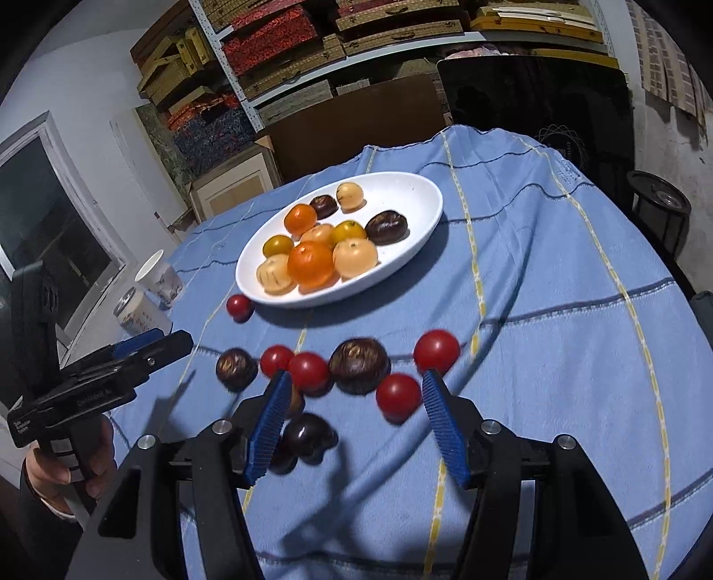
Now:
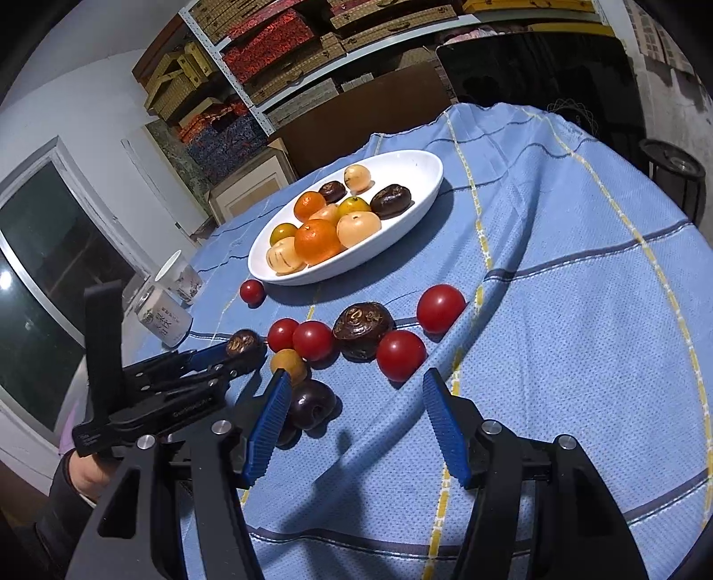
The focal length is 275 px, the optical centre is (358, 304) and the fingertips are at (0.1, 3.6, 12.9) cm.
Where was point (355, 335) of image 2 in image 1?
[353, 372]
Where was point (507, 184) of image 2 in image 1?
[506, 228]
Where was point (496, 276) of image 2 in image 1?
[490, 325]
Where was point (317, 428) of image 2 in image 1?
[314, 458]
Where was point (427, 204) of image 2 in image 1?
[424, 238]
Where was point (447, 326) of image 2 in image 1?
[443, 372]
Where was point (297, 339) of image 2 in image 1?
[292, 370]
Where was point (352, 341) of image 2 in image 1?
[349, 378]
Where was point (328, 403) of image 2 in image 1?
[324, 434]
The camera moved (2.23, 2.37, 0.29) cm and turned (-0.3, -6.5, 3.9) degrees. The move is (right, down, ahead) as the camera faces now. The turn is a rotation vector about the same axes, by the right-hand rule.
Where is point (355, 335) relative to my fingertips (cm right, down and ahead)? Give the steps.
Same point in image 1: (353, 372)
Lens distortion: small
Corrected for the turn = (353, 372) rotated by (0.3, 6.5, -3.9) degrees = (389, 370)
Shift in y = 370 - 335 = 35 px
Pixels from centre = 370 - 304 = 66 px
Depth = (focal length * move down - pixels from centre * move ahead) / shift = (275 * 2.37 - 66 * 0.29) / 35 = (651.75 - 19.14) / 35 = 632.61 / 35 = 18.1 cm
Right of the camera = (x - centre x) * depth / focal length = (355 - 358) * 18.1 / 275 = -0.2 cm
Down from the camera = (y - centre y) * depth / focal length = (335 - 304) * 18.1 / 275 = 2.0 cm
From the fingertips = (right, down, depth) - fingertips = (-0.2, 2.0, 18.1) - (0.1, 3.6, 12.9) = (-0.3, -1.6, 5.2) cm
Would the fingertips close on that exact spot? no
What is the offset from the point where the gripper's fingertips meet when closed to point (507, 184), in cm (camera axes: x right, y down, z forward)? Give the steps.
Same point in image 1: (506, 228)
Lens distortion: too large to triangulate
Depth: about 19.6 cm
Right of the camera: about 12.9 cm
Down from the camera: about -10.3 cm
From the fingertips = (right, down, depth) - fingertips = (12.9, -10.3, 19.6) - (0.1, 3.6, 12.9) = (12.8, -13.9, 6.7) cm
Would the fingertips close on that exact spot? no
